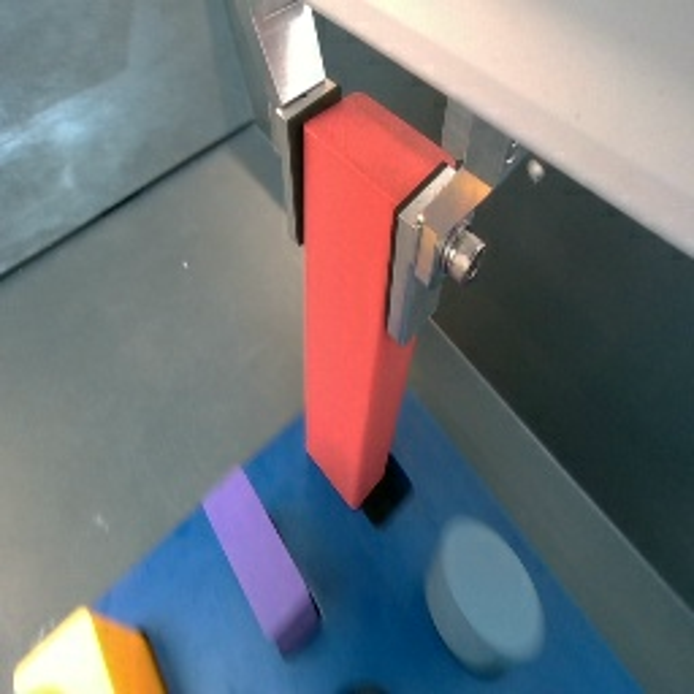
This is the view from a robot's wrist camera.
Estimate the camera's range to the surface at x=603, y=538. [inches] 10.6 inches.
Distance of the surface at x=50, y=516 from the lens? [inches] Approximately 11.2 inches.
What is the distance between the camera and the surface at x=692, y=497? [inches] 9.2 inches or so.
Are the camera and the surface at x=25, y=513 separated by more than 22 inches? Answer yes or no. No
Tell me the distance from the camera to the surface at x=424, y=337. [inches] I'd estimate 13.3 inches.
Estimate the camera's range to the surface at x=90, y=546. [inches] 10.9 inches.
